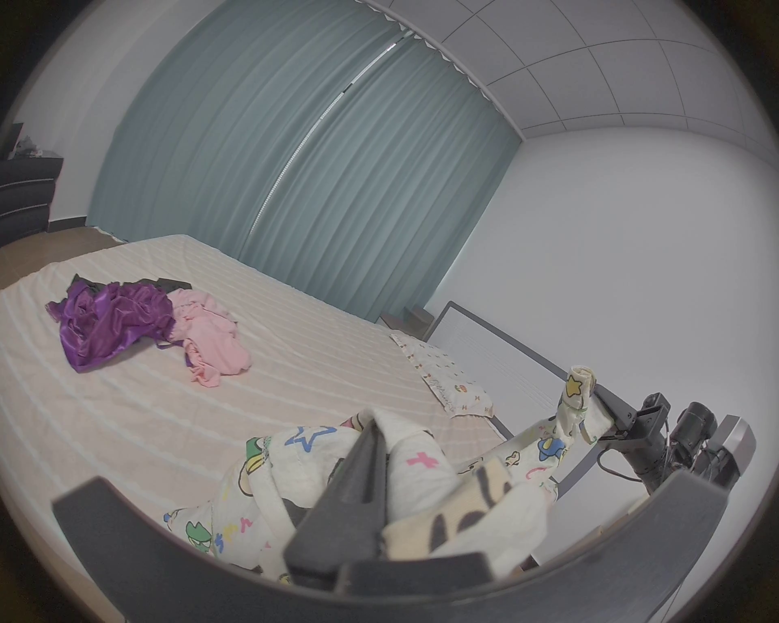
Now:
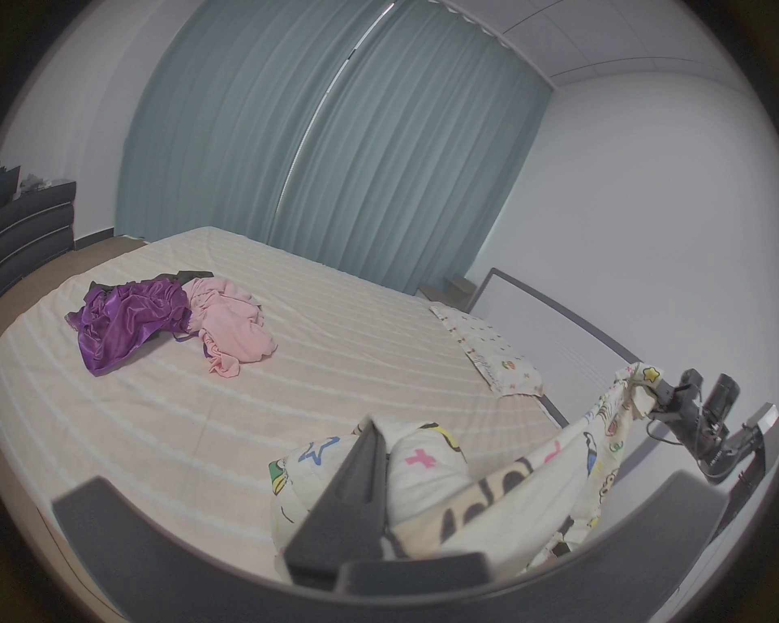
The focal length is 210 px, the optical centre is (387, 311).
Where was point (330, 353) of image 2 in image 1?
[301, 371]
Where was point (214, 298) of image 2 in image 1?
[197, 311]
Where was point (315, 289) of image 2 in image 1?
[285, 311]
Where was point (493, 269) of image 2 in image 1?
[451, 303]
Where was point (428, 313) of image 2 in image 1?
[388, 340]
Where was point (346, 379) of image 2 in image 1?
[315, 395]
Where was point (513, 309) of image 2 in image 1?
[467, 339]
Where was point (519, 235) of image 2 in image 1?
[475, 273]
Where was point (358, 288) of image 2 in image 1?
[324, 313]
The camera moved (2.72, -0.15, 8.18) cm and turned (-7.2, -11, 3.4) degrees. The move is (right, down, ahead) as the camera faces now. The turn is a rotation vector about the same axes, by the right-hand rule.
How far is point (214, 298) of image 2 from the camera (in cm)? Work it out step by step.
Same point in image 1: (197, 311)
Lens distortion: too large to triangulate
Estimated depth ≈ 42.2 cm
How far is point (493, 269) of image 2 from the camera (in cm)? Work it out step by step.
Same point in image 1: (451, 303)
Lens distortion: too large to triangulate
Estimated depth ≈ 149.5 cm
